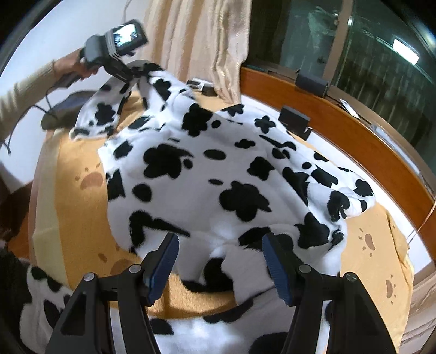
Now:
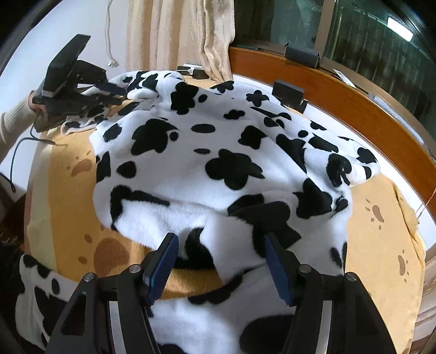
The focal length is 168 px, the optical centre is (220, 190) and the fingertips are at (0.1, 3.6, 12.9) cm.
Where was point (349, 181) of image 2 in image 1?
[346, 215]
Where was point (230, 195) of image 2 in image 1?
[241, 227]
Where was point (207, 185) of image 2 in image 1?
[221, 216]
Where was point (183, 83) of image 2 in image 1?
[196, 105]
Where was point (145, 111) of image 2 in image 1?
[157, 131]
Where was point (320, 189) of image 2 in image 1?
[319, 222]
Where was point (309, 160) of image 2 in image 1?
[311, 194]
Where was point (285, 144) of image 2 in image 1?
[291, 177]
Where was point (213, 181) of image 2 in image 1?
[226, 212]
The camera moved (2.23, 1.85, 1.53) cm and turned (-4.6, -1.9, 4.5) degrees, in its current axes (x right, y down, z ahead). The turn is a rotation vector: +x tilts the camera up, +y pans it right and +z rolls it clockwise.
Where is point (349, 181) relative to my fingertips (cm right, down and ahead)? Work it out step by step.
Same point in image 1: (346, 215)
Lens distortion: too large to triangulate
Depth ~ 17.1 cm
Right of the camera ~ 16.8 cm
Down from the camera ~ -1.2 cm
From the fingertips = (right, down, depth) - fingertips = (16.8, -1.2, 17.1) - (0.1, 3.6, 12.9) = (16.7, -4.8, 4.2) cm
Between the fingers? no
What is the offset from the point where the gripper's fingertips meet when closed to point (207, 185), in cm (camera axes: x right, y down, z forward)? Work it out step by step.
Same point in image 1: (221, 216)
Lens distortion: small
Without the rotation = (221, 216) rotated by (4.6, 1.9, -4.5) degrees = (228, 202)
Parallax in x = 228 - 207 = 21 px
Pixels from centre = 228 - 220 = 8 px
Depth = (focal length * move right - pixels from centre * move ahead) / parallax = (168 * 2.23 - 8 * 1.53) / 21 = (374.64 - 12.24) / 21 = 362.4 / 21 = 17.3 cm
Right of the camera = (x - centre x) * depth / focal length = (207 - 220) * 17.3 / 168 = -1.3 cm
Down from the camera = (y - centre y) * depth / focal length = (185 - 190) * 17.3 / 168 = -0.5 cm
From the fingertips = (right, down, depth) - fingertips = (-1.3, -0.5, 17.3) - (0.1, 3.6, 12.9) = (-1.4, -4.1, 4.4) cm
Between the fingers? no
